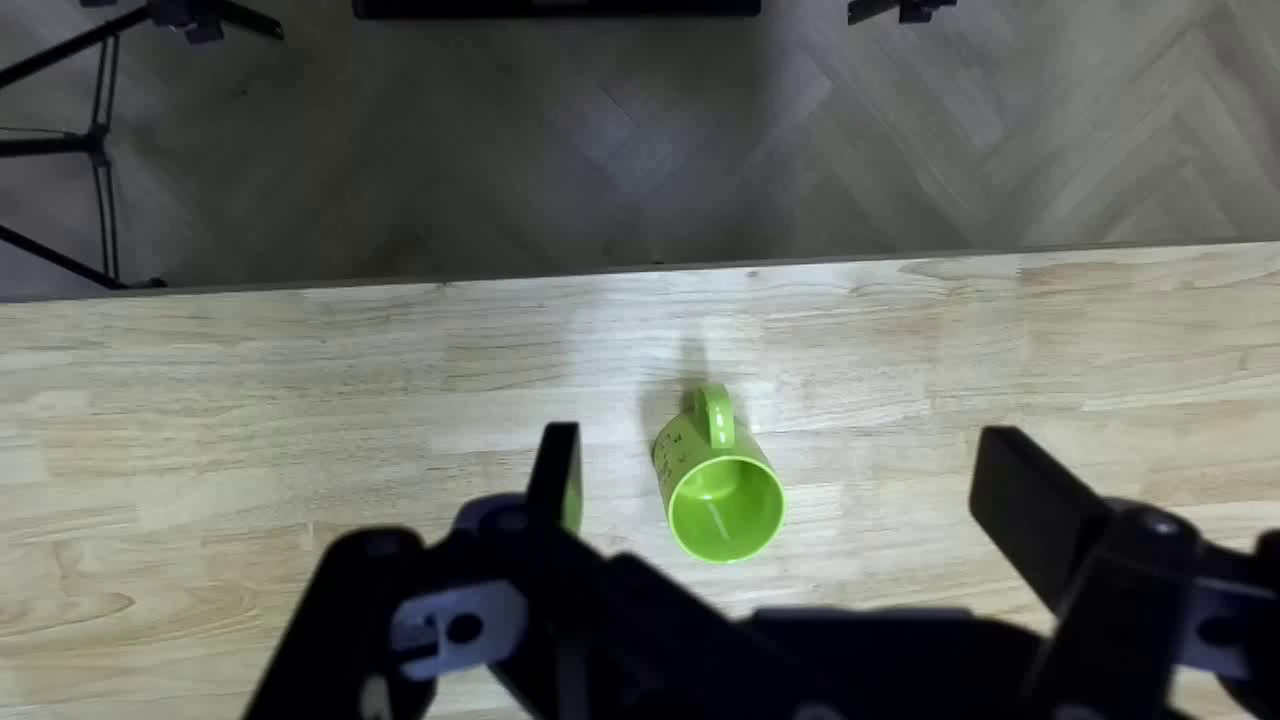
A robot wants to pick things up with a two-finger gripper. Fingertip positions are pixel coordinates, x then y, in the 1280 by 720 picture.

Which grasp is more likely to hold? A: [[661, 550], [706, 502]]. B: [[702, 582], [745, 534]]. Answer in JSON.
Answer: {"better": "A", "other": "finger_hits_object"}

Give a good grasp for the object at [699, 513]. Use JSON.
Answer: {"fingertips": [[649, 493], [756, 433]]}

